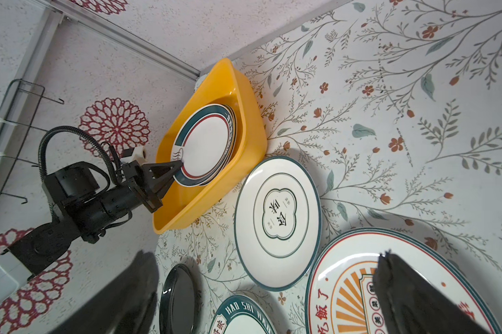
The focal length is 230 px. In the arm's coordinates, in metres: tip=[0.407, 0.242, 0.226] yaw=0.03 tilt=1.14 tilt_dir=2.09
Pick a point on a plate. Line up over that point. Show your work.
Plate: at (277, 208)
Going straight down, the gripper lands at: (419, 261)
Error right in the picture: about -0.183 m
Error up in the picture: about 0.071 m
Picture right, in the arm's axes = (cos(yaw), sin(yaw)) = (cos(0.03), sin(0.03)) = (1.000, 0.030)
Picture up, in the arm's axes = (-sin(yaw), cos(yaw)) = (-0.030, 1.000)
Move = error right * picture right + error up * picture up = -0.183 * (1.000, 0.030) + 0.071 * (-0.030, 1.000) = (-0.185, 0.066) m
Goal = tip + move = (0.407, 0.242) + (-0.185, 0.066) = (0.222, 0.308) m
Length of the move = sqrt((-0.185)^2 + 0.066^2) = 0.196 m
Lined up before the move (within 0.02 m)? 0.196 >= 0.02, so no
